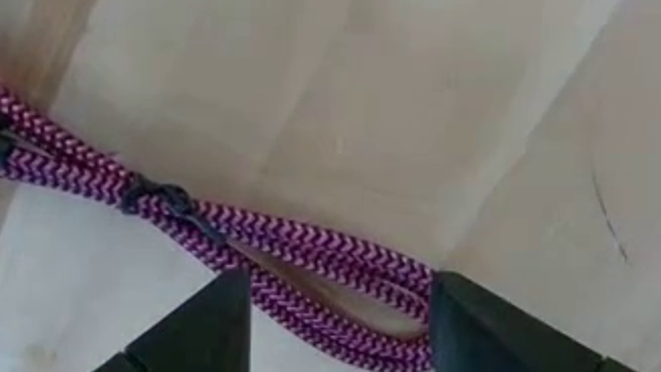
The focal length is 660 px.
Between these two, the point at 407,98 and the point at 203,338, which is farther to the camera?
the point at 407,98

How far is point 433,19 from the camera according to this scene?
0.397 ft

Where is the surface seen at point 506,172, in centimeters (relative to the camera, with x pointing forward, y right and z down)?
(13.0, 3.4, -0.3)

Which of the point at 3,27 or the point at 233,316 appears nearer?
the point at 233,316

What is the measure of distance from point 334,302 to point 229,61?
5.2 centimetres

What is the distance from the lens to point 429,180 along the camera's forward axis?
0.131 m

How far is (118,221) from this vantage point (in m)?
0.128

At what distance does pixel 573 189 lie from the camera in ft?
0.432

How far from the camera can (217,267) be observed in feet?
0.421

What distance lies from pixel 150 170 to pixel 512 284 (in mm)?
78

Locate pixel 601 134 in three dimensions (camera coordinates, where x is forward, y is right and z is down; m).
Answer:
(0.128, 0.051, -0.010)

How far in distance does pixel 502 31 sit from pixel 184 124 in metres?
0.062

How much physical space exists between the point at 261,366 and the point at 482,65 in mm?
78

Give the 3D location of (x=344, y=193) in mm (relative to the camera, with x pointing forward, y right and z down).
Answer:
(131, 2, 1)

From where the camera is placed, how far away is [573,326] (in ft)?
0.464

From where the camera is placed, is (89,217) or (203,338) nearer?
(203,338)

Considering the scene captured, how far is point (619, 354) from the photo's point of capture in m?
0.144

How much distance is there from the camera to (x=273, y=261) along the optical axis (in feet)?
0.422

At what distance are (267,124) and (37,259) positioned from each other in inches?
2.19

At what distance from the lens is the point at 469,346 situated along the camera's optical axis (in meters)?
0.088

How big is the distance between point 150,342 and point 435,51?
2.98 inches
